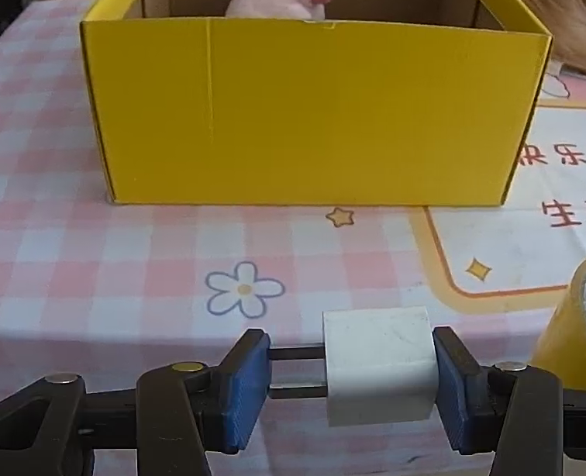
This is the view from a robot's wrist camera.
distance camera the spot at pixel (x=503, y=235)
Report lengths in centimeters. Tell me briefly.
I'd estimate 32.2 cm.
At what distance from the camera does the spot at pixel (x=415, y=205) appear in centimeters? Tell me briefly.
That's 33.7 cm.
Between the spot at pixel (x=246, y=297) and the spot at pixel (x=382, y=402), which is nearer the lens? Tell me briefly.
Should be the spot at pixel (x=382, y=402).
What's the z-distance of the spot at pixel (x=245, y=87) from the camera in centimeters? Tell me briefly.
The spot at pixel (x=245, y=87) sits about 27.7 cm away.
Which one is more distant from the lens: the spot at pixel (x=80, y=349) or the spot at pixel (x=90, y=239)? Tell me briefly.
The spot at pixel (x=90, y=239) is further.
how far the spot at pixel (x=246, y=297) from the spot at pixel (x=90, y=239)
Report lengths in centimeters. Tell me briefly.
I'd say 9.7 cm.
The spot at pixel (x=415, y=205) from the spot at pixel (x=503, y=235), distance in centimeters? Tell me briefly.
~5.5 cm
